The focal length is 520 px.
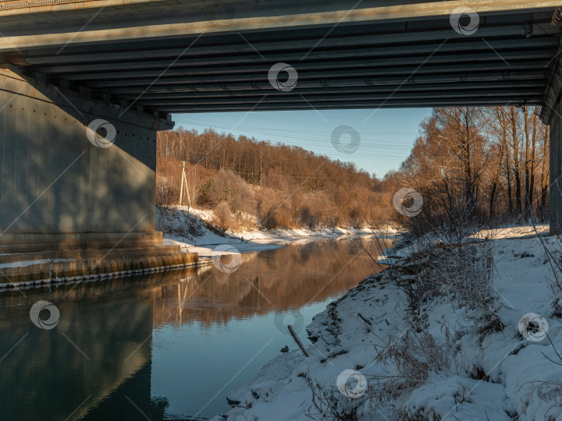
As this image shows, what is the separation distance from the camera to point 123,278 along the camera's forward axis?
903 inches

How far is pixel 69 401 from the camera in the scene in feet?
26.4

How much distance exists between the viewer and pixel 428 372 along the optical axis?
4.69 m

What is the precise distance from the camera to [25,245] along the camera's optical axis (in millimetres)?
19778

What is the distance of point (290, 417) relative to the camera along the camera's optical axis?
224 inches

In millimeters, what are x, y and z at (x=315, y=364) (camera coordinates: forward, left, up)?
(7503, -502, -2231)

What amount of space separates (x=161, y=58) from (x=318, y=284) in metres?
10.5

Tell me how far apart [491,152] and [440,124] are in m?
3.71

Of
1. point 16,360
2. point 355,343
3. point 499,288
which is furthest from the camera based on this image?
point 16,360

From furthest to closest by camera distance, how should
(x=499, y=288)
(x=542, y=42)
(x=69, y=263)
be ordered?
(x=69, y=263) > (x=542, y=42) > (x=499, y=288)

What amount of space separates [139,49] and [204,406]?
541 inches

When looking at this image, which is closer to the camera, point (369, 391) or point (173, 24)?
point (369, 391)

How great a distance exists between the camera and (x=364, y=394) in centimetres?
482

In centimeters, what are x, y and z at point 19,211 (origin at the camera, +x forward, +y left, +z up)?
(1977, 1010, -5)

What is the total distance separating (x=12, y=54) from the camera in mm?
19166

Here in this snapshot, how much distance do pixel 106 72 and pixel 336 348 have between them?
1719 centimetres

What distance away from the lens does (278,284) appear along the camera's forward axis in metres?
20.7

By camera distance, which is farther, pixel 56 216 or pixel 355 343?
pixel 56 216

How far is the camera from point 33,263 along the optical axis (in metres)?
19.2

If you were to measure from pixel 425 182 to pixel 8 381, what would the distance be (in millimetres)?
25710

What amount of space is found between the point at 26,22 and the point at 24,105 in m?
3.68

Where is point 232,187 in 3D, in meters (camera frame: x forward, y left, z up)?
(63.43, 5.99, 2.82)
